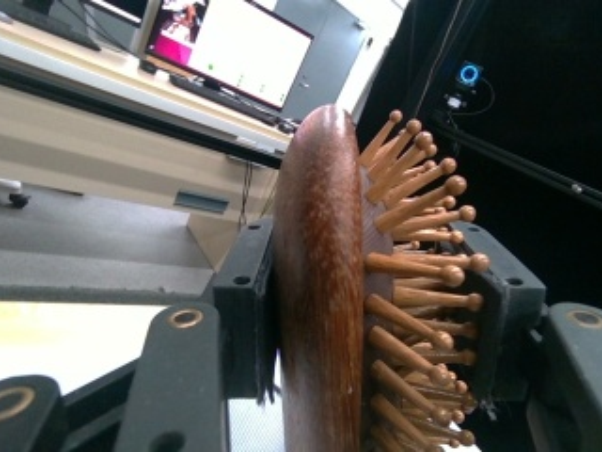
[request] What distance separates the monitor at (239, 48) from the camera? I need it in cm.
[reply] 169.4 cm
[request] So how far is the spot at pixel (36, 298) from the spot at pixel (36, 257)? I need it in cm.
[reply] 24.3 cm
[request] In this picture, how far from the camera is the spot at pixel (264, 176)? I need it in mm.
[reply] 1680 mm
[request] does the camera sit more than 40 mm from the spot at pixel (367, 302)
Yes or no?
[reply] yes
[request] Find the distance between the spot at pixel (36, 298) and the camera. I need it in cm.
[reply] 133.8 cm
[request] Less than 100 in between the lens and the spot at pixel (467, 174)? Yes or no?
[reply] yes
